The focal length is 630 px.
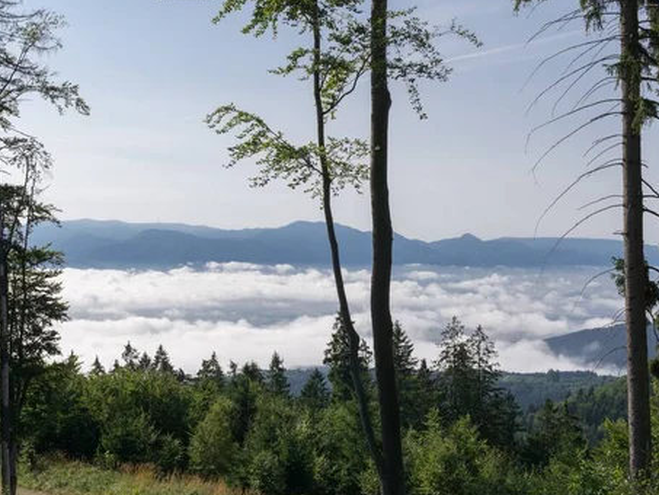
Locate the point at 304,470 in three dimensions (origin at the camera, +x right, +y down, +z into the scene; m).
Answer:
(-0.82, 7.39, 20.80)

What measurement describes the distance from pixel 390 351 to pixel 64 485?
56.4ft

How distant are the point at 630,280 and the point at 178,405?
24.6m

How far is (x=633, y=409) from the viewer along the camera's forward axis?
918 centimetres

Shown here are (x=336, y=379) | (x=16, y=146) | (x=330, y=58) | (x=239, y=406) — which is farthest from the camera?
(x=336, y=379)

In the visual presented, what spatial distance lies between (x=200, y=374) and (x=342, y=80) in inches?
2822

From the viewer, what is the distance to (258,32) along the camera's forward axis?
863 cm

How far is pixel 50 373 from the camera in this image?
17749 millimetres

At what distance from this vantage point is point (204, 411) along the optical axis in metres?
31.6

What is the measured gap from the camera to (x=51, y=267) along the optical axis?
18028 mm

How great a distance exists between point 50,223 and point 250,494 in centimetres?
1020

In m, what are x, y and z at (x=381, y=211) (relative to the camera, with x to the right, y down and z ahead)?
(0.68, -0.47, 8.39)

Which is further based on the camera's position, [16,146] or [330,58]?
[16,146]

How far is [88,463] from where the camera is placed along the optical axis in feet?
81.8

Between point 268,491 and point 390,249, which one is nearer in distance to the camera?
point 390,249

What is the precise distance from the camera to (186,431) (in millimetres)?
28749

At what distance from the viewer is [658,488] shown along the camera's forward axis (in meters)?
7.47

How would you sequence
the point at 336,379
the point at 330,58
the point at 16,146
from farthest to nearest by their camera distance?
the point at 336,379 → the point at 16,146 → the point at 330,58

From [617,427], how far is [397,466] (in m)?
11.8

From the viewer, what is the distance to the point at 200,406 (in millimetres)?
31715

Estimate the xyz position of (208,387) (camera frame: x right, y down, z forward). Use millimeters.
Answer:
(-7446, 8651, 38644)

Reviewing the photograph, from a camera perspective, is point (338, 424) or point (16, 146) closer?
point (16, 146)

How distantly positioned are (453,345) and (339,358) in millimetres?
25802
